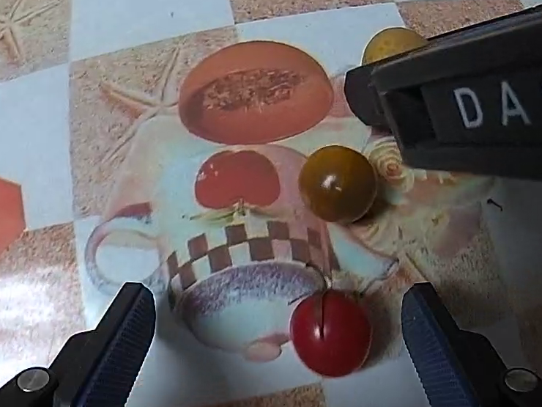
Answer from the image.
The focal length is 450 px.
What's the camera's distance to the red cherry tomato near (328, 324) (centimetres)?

About 10.9 cm

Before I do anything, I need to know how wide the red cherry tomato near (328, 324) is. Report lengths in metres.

About 0.020 m

